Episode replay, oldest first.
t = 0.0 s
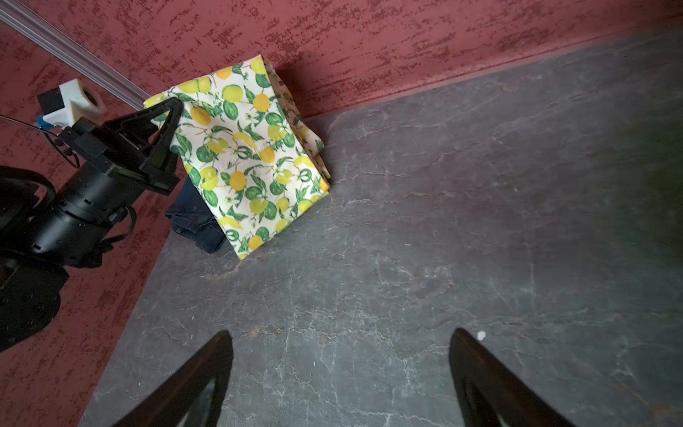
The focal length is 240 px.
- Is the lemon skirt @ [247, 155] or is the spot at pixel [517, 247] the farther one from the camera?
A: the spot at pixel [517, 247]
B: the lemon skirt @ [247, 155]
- B
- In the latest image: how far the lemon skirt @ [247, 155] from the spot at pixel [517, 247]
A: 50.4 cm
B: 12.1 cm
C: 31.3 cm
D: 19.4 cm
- C
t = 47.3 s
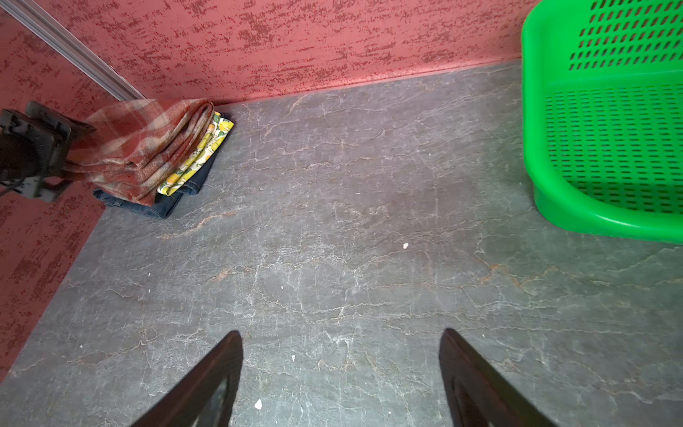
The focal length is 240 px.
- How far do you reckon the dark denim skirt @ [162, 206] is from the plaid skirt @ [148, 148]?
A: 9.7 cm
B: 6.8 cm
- A
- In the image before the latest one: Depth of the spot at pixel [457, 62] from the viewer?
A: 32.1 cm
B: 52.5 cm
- A
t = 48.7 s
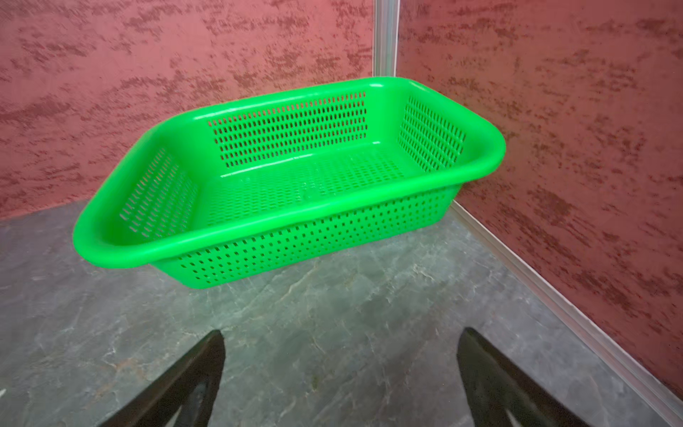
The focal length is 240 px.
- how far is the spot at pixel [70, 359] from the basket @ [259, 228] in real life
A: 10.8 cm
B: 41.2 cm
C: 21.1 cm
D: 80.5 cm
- C
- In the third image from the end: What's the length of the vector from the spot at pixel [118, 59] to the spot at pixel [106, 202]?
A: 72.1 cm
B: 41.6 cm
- B
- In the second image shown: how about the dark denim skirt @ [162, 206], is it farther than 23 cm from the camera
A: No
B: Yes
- B
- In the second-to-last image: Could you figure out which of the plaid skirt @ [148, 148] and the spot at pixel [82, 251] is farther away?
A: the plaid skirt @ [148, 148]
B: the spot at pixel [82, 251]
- B
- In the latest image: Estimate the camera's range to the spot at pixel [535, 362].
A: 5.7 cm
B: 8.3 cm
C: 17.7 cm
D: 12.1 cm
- C
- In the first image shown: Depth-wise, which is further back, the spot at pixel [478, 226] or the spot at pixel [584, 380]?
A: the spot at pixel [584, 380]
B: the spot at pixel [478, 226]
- B
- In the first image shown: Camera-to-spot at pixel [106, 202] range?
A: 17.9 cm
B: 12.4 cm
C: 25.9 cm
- C
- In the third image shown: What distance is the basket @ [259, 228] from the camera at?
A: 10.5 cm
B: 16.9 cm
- B
